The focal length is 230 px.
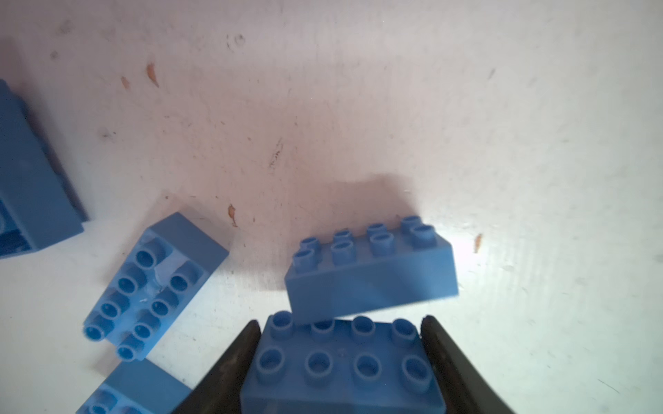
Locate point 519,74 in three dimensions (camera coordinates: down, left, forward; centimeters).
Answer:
(-4.9, -7.5, 9.3)

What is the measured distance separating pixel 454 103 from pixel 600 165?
0.239ft

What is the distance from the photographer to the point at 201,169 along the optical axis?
107 mm

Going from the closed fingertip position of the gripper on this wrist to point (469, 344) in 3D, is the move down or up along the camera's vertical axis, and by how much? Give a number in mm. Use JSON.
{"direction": "down", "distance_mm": 25}

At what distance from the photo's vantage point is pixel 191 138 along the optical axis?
0.103m

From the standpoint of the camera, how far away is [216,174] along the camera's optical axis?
0.108 meters

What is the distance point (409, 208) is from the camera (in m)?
0.111

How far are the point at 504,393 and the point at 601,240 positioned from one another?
102 mm

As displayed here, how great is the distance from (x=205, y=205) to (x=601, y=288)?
0.207 m

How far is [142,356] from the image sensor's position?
0.374 feet

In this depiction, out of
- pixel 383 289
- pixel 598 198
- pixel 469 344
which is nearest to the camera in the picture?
pixel 383 289

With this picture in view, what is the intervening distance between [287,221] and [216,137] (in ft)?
0.155

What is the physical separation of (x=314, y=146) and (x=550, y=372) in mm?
185

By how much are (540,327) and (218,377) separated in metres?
0.163

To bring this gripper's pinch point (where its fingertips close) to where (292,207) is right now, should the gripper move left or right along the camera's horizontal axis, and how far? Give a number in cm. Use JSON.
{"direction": "left", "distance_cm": 1.9}

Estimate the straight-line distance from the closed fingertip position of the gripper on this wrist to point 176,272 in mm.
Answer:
69

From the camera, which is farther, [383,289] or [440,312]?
[440,312]

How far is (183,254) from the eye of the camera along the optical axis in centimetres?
9.8

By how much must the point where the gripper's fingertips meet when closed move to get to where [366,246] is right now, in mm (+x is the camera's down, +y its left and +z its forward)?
(-33, -15, 7)

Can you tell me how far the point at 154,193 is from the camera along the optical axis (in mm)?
111

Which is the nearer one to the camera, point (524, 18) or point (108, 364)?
point (524, 18)

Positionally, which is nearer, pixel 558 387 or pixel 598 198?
pixel 598 198

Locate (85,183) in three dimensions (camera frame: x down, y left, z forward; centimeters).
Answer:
(-0.9, 11.8, 10.9)

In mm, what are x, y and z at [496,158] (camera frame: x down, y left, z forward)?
(-19, -73, 103)

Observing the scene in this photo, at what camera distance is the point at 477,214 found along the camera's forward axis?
0.364ft

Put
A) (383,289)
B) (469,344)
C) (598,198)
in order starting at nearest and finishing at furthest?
(383,289) < (598,198) < (469,344)

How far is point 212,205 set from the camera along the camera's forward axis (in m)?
0.112
